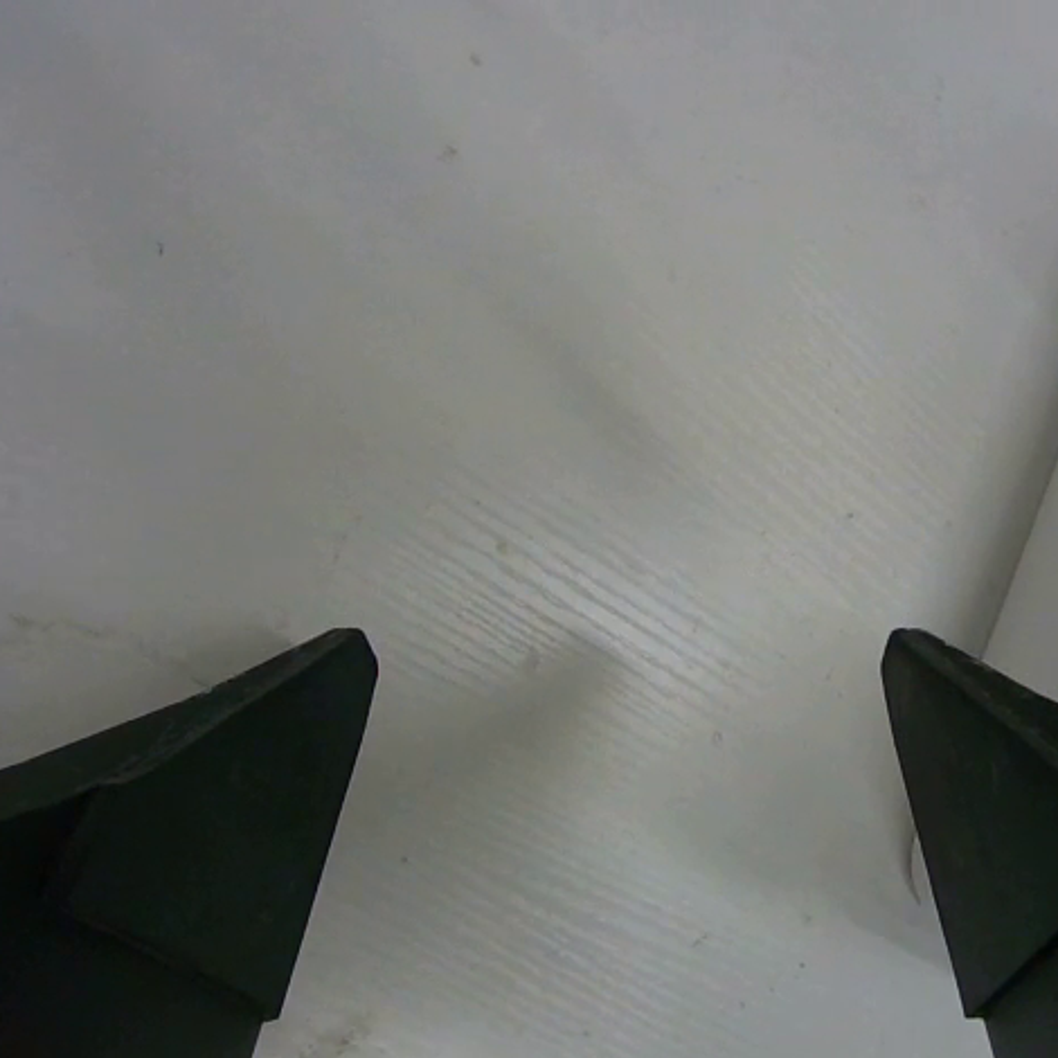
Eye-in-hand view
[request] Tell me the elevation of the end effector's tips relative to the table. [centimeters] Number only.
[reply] 4.5
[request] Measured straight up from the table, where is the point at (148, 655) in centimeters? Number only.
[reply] 0.0
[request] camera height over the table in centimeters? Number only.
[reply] 18.2
